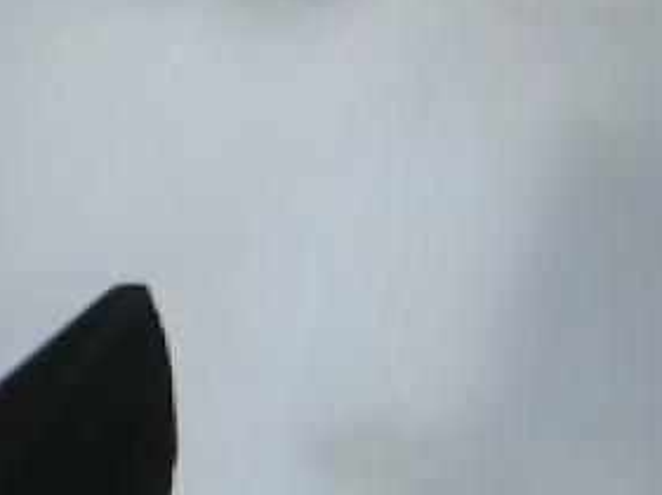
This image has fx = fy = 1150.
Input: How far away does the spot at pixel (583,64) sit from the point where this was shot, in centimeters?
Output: About 34.1cm.
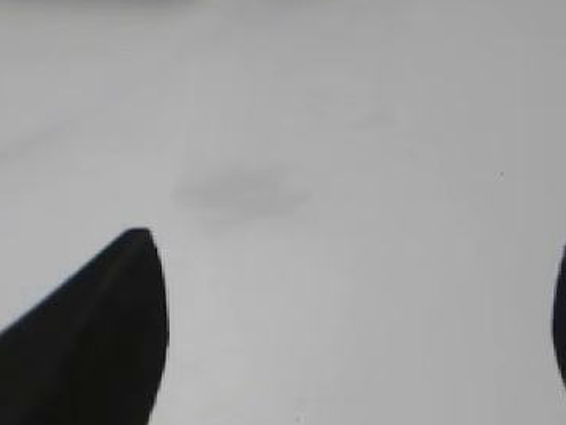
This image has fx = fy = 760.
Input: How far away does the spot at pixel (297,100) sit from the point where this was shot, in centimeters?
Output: About 42.1cm.
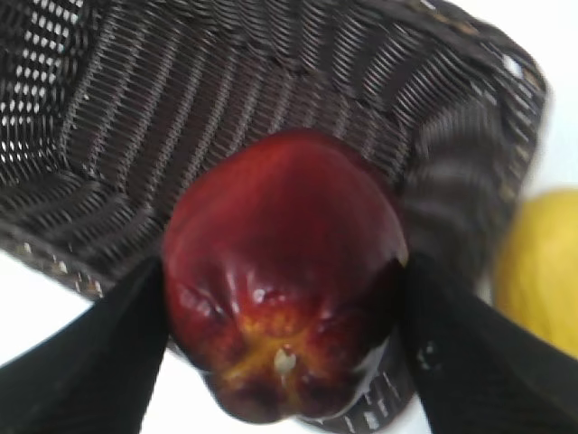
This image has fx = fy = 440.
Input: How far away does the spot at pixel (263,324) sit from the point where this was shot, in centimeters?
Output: About 9.1cm.
